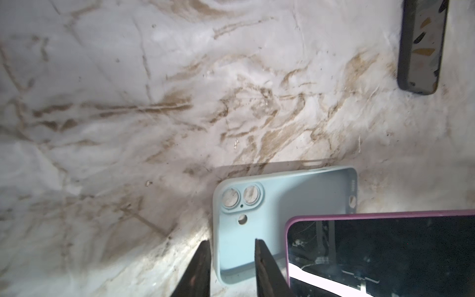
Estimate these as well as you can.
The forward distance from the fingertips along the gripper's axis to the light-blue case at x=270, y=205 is 46 millimeters.
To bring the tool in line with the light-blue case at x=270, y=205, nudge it right.
